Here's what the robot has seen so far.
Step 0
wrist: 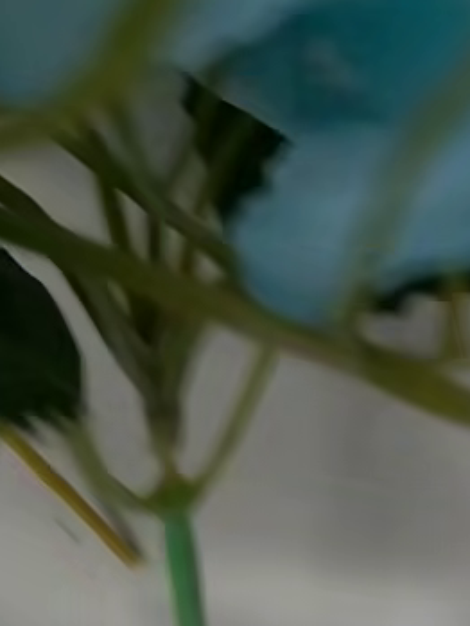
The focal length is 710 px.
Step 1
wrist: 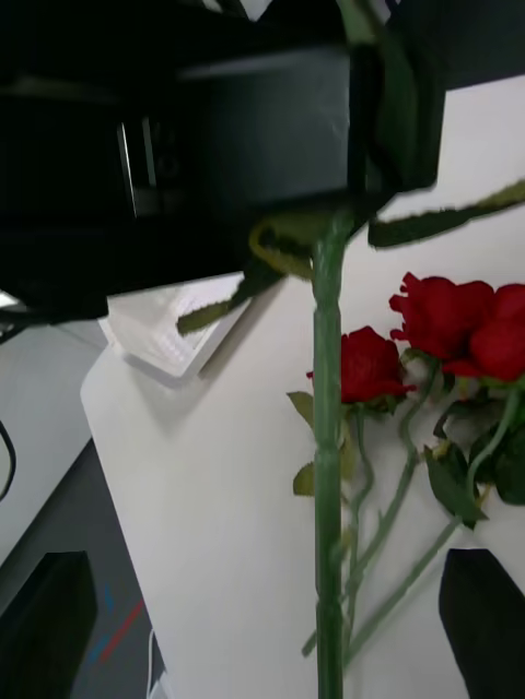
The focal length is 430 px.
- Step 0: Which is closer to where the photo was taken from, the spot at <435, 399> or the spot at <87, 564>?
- That would be the spot at <435, 399>.
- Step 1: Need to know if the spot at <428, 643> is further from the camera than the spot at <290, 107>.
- Yes.
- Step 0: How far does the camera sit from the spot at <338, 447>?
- About 11.1 cm from the camera.
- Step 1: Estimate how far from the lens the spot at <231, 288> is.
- I'd say 67.8 cm.
